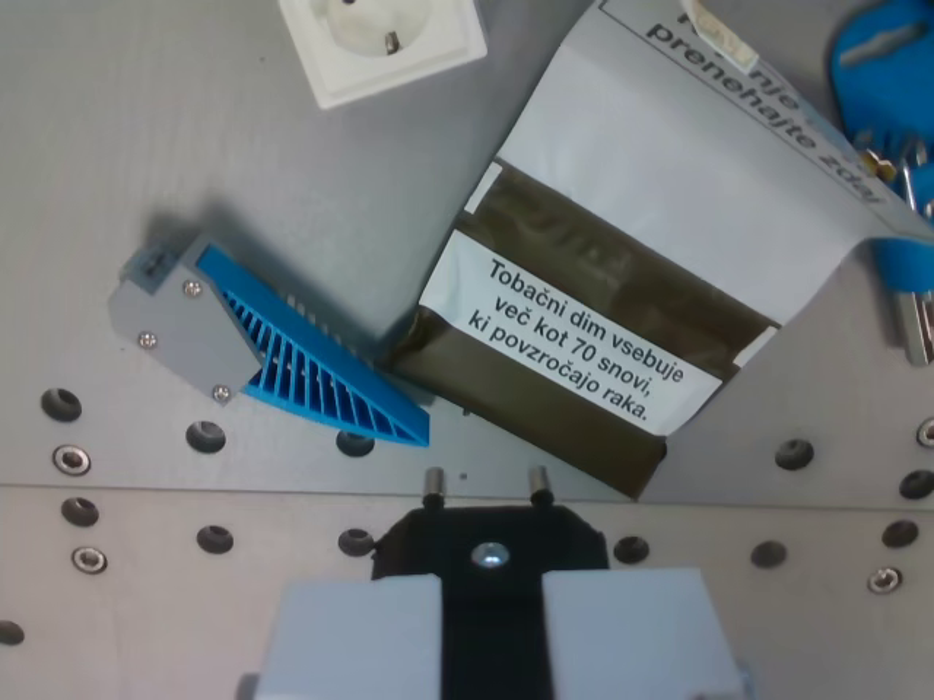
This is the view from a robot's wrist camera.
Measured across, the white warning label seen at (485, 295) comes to 3.5 centimeters.
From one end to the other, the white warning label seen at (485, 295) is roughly 13.8 centimeters.
